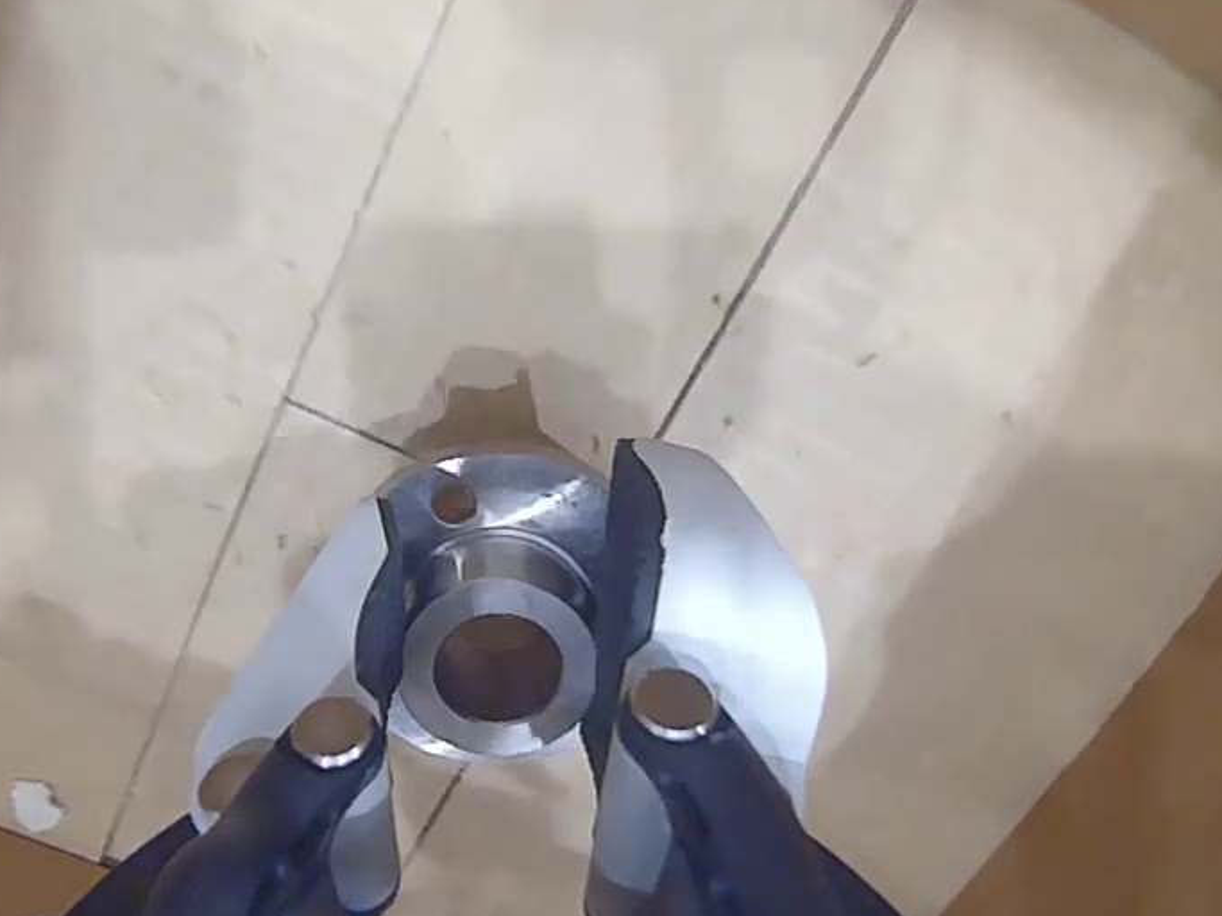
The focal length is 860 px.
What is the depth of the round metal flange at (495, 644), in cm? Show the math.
Actual span ~ 4.3 cm
Endpoints: (495, 451), (495, 757)
Apparent span = 757 - 451 = 306 px
Depth = focal length * actual span / apparent span = 860 * 4.3 / 306 = 12.1 cm
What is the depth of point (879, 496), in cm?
15.3
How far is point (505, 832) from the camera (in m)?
0.176
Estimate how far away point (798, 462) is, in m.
0.150
